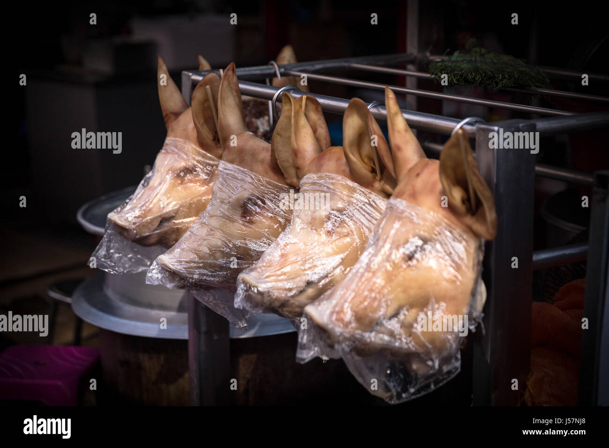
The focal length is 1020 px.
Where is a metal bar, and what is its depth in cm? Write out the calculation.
Location: (377, 110)
Endpoints: (189, 71), (474, 130)
Size in the image = sqrt((474 - 189)**2 + (130 - 71)**2) = 291 px
Actual size ~ 52.4 cm
Distance = focal length * actual size / size in the image = 1020 * 52.4 / 291 = 183.7 cm
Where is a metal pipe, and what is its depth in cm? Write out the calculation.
Location: (433, 94)
Endpoints: (286, 72), (572, 114)
Size in the image = sqrt((572 - 286)**2 + (114 - 72)**2) = 289 px
Actual size ~ 54.1 cm
Distance = focal length * actual size / size in the image = 1020 * 54.1 / 289 = 190.9 cm
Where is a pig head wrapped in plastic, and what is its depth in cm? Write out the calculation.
Location: (412, 273)
Endpoints: (373, 393), (460, 130)
Size in the image = sqrt((460 - 373)**2 + (393 - 130)**2) = 277 px
Actual size ~ 44.5 cm
Distance = focal length * actual size / size in the image = 1020 * 44.5 / 277 = 163.9 cm
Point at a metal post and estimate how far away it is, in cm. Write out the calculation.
Location: (502, 276)
Endpoints: (502, 403), (509, 123)
Size in the image = sqrt((509 - 502)**2 + (403 - 123)**2) = 280 px
Actual size ~ 47.1 cm
Distance = focal length * actual size / size in the image = 1020 * 47.1 / 280 = 171.6 cm
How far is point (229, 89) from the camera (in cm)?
200.0
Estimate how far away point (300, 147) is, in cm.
186.1
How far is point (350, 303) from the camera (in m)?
1.64
